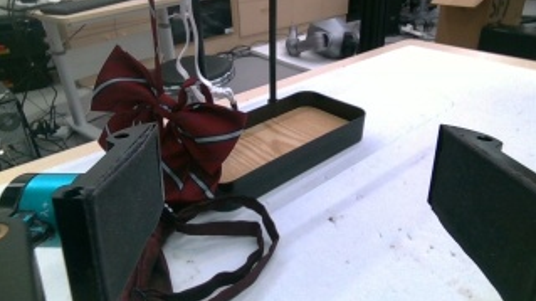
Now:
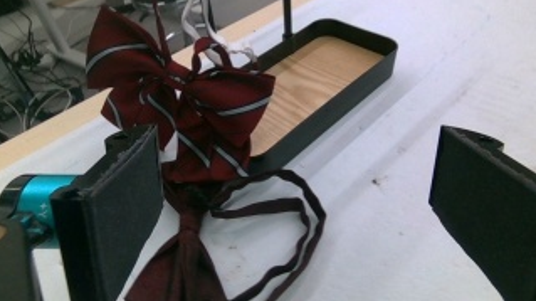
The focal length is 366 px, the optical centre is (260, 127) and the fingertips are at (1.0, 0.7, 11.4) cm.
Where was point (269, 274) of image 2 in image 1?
[217, 279]
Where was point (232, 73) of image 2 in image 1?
[212, 107]
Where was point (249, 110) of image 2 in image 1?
[223, 139]
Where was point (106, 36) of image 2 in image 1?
[114, 69]
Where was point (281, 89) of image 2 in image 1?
[260, 142]
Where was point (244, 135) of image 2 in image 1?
[216, 163]
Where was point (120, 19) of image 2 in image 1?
[127, 57]
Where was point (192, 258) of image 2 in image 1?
[149, 260]
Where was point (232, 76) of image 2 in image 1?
[212, 110]
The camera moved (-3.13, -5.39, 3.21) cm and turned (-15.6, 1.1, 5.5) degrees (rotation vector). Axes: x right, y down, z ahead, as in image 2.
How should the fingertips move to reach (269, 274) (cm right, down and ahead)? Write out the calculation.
Match in image 1: (217, 279)
Lens distortion: small
Without the rotation = (217, 279) rotated by (15.6, -1.1, -5.5) degrees = (222, 175)
Parallax in y = 175 - 274 = -99 px
Pixels from centre = 175 - 127 = 48 px
Depth = (focal length * move down - pixels from centre * move ahead) / parallax = (366 * (-5.39) - 48 * 3.21) / (-99) = (-1972.74 - 154.08) / (-99) = -2126.82 / (-99) = 21.5 cm
Right of the camera = (x - centre x) * depth / focal length = (269 - 260) * 21.5 / 366 = 0.5 cm
Down from the camera = (y - centre y) * depth / focal length = (274 - 127) * 21.5 / 366 = 8.6 cm
From the fingertips = (right, down, depth) - fingertips = (0.5, 8.6, 21.5) - (1.0, 0.7, 11.4) = (-0.5, 7.9, 10.1) cm
Between the fingers? no
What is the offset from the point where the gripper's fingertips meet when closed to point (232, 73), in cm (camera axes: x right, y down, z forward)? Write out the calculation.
Match in image 1: (212, 107)
Lens distortion: small
Without the rotation = (212, 107) rotated by (15.6, -1.1, -5.5) degrees = (195, 8)
Parallax in y = 8 - 73 = -65 px
Pixels from centre = 8 - 127 = -119 px
Depth = (focal length * move down - pixels from centre * move ahead) / parallax = (366 * (-5.39) - (-119) * 3.21) / (-65) = (-1972.74 - (-381.99)) / (-65) = -1590.75 / (-65) = 24.5 cm
Right of the camera = (x - centre x) * depth / focal length = (232 - 260) * 24.5 / 366 = -1.9 cm
Down from the camera = (y - centre y) * depth / focal length = (73 - 127) * 24.5 / 366 = -3.6 cm
From the fingertips = (right, down, depth) - fingertips = (-1.9, -3.6, 24.5) - (1.0, 0.7, 11.4) = (-2.9, -4.3, 13.1) cm
Between the fingers? no
